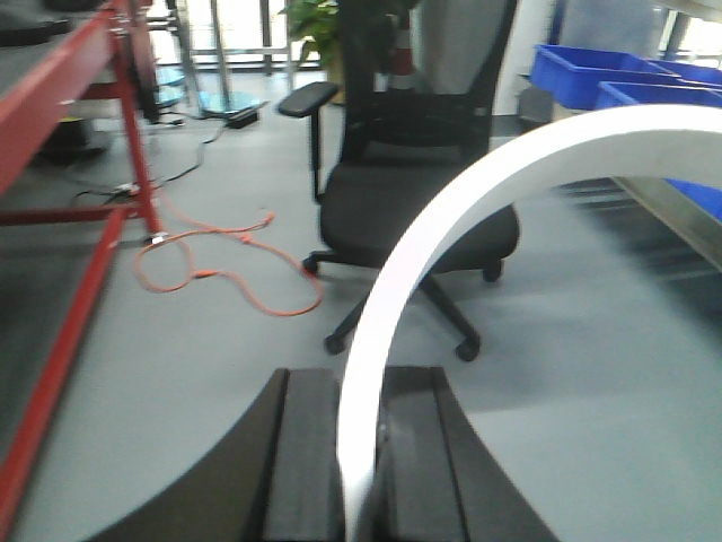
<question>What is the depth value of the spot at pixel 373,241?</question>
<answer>4.5 ft.</answer>
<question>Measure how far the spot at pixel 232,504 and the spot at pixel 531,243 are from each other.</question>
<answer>7.1 ft.</answer>
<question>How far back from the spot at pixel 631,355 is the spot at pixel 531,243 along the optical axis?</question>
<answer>1.7 ft.</answer>
